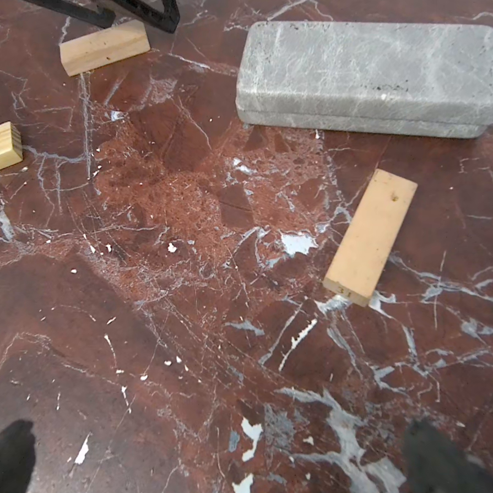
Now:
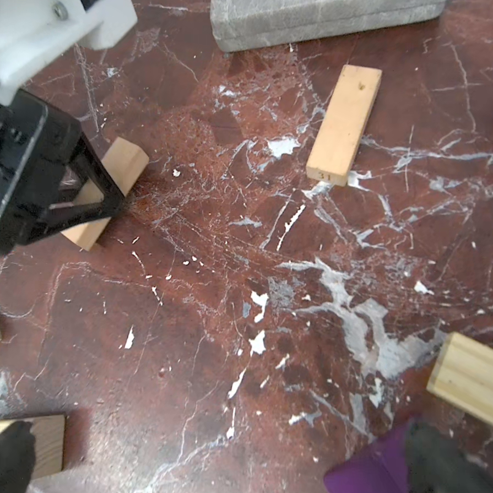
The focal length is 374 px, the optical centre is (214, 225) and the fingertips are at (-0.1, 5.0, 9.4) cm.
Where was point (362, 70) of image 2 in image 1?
[396, 179]
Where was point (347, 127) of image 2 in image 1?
[376, 240]
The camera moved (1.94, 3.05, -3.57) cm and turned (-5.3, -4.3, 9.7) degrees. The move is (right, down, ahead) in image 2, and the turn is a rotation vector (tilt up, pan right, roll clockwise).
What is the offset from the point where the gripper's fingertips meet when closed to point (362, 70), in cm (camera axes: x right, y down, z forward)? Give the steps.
Match in image 1: (396, 179)
Lens distortion: small
Corrected for the turn = (396, 179) rotated by (5.3, 4.3, -9.7) degrees = (422, 106)
Shift in x = 422 - 362 = 60 px
Pixels from centre = 422 - 214 = 208 px
Depth = (focal length × move right - pixels from centre × move ahead) / shift = (374 × 1.94 - 208 × (-3.57)) / 60 = (725.56 - (-742.56)) / 60 = 1468.12 / 60 = 24.5 cm
Right of the camera ≈ 9.8 cm
Down from the camera ≈ -9.6 cm
From the fingertips = (right, down, depth) - fingertips = (9.8, -9.6, 24.5) - (-0.1, 5.0, 9.4) = (9.9, -14.6, 15.1) cm
Between the fingers? no
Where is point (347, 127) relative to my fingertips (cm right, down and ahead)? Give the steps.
Match in image 1: (376, 240)
Lens distortion: small
Corrected for the turn = (376, 240) rotated by (5.3, 4.3, -9.7) degrees = (408, 174)
Shift in x = 408 - 347 = 61 px
Pixels from centre = 408 - 214 = 194 px
Depth = (focal length × move right - pixels from centre × move ahead) / shift = (374 × 1.94 - 194 × (-3.57)) / 61 = (725.56 - (-692.58)) / 61 = 1418.14 / 61 = 23.2 cm
Right of the camera ≈ 8.3 cm
Down from the camera ≈ -5.8 cm
From the fingertips = (right, down, depth) - fingertips = (8.3, -5.8, 23.2) - (-0.1, 5.0, 9.4) = (8.4, -10.8, 13.8) cm
Between the fingers? no
